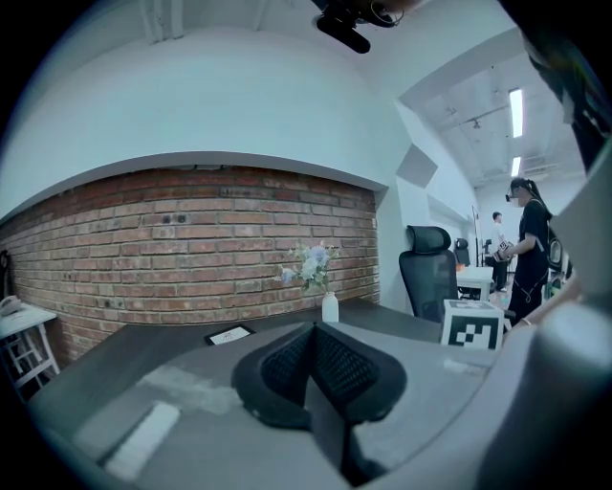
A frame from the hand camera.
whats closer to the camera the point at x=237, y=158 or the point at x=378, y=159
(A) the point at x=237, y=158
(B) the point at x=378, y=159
A
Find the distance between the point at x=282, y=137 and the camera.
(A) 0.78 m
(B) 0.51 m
B
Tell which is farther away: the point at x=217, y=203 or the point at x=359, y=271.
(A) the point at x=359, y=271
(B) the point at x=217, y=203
A
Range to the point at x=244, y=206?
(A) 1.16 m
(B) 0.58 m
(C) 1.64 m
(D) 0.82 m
B
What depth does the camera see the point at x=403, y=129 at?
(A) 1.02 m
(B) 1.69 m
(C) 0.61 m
C
